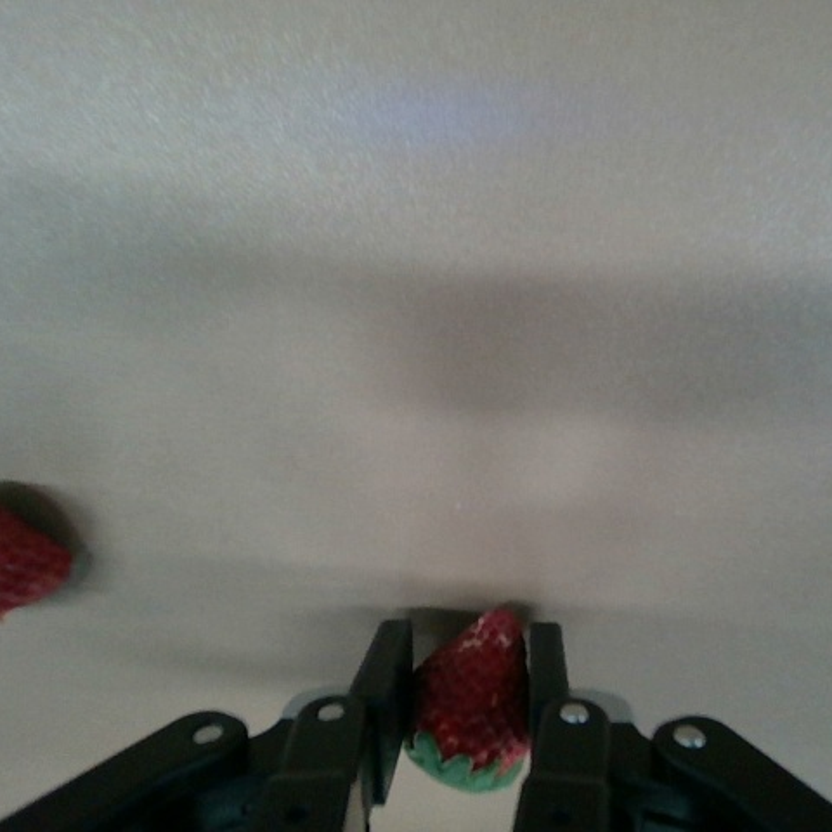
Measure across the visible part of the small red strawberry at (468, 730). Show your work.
Real size ≈ 3.3 cm
Edges: (468, 626), (468, 791)
Apparent size = 791 − 626 = 165 px
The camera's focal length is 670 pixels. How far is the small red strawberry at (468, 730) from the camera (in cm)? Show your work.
Depth = focal length × real size ÷ apparent size = 670 × 3.3 ÷ 165 = 13.4 cm
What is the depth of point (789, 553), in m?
0.158
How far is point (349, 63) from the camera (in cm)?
12.9
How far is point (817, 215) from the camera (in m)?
0.138
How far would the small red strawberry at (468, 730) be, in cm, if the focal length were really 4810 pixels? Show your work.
Depth = focal length × real size ÷ apparent size = 4810 × 3.3 ÷ 165 = 96.2 cm
